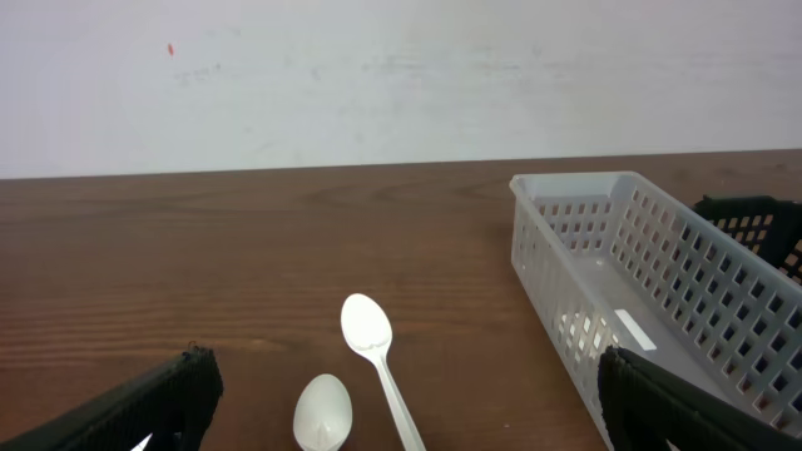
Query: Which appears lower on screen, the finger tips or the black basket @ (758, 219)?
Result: the finger tips
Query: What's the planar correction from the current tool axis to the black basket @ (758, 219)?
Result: right by 32.8 cm and down by 8.6 cm
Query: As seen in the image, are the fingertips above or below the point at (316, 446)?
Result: above
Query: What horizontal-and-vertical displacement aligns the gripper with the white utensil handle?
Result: right by 0.2 cm and down by 15.7 cm
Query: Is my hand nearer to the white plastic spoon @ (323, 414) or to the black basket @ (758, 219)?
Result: the white plastic spoon
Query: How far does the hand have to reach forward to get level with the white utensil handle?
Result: 10.7 cm
